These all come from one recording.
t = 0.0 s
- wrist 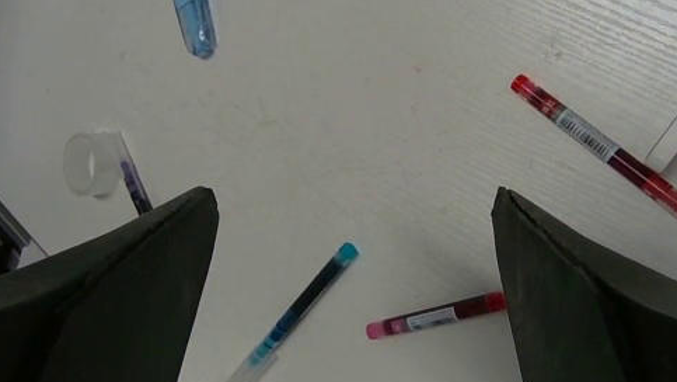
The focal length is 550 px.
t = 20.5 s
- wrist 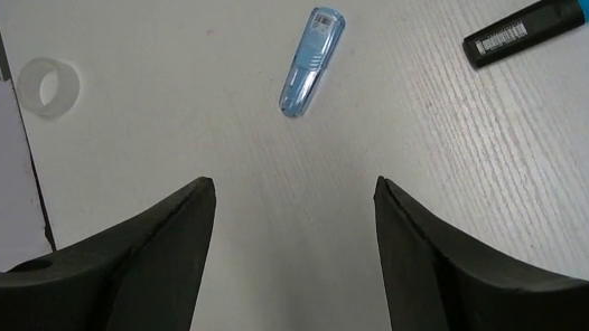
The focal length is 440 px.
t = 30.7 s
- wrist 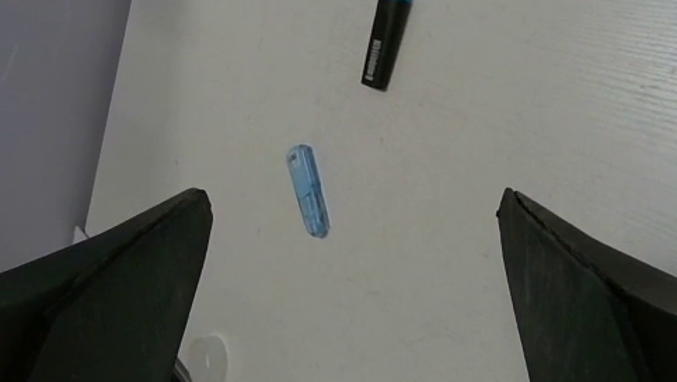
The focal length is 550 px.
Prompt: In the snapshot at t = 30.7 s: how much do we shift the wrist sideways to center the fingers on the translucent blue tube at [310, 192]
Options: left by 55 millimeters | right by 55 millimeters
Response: left by 55 millimeters

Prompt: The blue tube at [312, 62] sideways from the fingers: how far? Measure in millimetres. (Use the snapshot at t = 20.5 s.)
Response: Right by 5 millimeters.

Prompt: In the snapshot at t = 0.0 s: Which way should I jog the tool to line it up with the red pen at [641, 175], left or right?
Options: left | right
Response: right

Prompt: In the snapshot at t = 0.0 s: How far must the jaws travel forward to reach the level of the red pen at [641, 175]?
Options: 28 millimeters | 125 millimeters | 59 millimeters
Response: 59 millimeters

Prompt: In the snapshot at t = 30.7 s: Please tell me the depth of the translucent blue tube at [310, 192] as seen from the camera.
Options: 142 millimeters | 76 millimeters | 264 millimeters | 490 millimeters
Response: 490 millimeters

